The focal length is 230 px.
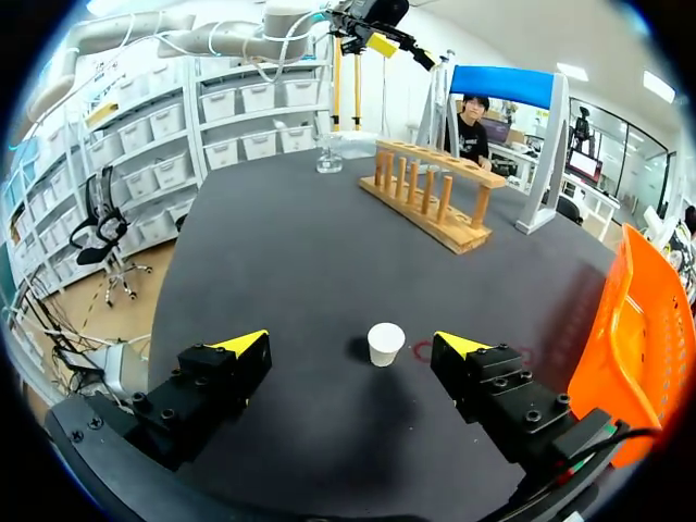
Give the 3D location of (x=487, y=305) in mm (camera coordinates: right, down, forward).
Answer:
(118, 45, 173)

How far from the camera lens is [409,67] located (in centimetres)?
215.9

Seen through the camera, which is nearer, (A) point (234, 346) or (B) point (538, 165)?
(A) point (234, 346)

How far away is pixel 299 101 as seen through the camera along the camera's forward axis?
5.092 feet

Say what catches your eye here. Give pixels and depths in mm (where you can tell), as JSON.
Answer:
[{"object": "wooden test tube rack", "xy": [430, 195]}, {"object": "small white stopper", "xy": [386, 344], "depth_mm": 123}, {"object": "clear glass beaker", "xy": [326, 163]}, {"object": "orange plastic basket", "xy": [631, 337]}]

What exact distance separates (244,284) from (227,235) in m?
0.113

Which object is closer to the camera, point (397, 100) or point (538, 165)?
point (538, 165)

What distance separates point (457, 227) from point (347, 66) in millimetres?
2565

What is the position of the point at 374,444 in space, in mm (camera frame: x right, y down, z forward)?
(12, 104, 93)

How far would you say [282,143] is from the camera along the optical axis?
170.7 centimetres

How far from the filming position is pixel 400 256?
0.234 m

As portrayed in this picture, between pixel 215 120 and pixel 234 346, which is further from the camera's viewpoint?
pixel 215 120

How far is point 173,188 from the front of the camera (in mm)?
1382

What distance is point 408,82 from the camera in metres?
2.274

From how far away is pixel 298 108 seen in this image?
156.8 centimetres

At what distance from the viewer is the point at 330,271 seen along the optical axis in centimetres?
21.6

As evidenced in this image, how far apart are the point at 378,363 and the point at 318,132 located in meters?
2.394

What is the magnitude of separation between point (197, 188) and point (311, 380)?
6.992 ft
